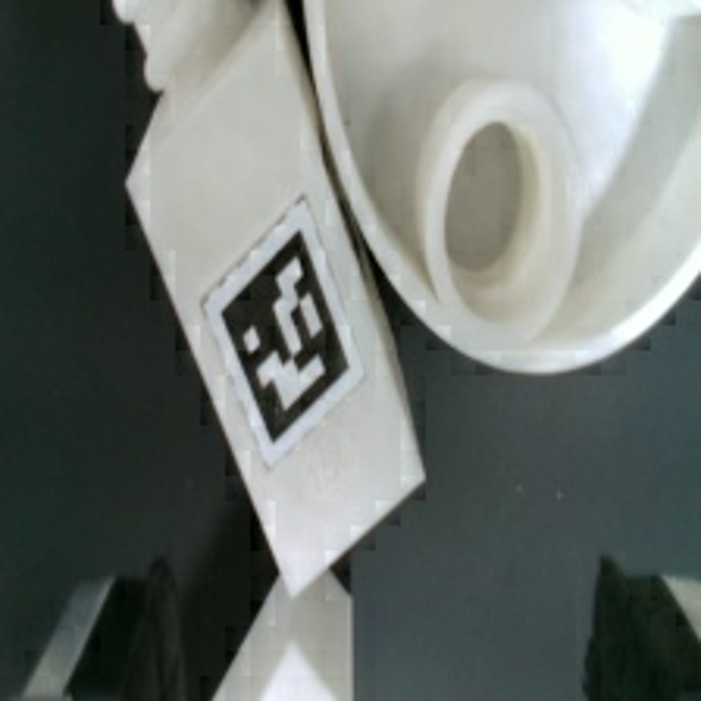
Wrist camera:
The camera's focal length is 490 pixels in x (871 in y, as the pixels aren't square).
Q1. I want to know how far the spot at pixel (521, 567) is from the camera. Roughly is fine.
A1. 0.15 m.

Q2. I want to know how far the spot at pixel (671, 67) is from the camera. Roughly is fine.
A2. 0.12 m.

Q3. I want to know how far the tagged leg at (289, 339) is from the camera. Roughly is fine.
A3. 0.10 m.

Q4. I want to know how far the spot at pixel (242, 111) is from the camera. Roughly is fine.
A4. 0.10 m.

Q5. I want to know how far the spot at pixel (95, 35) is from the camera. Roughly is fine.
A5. 0.12 m.

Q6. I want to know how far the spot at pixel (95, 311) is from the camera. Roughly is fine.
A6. 0.14 m.

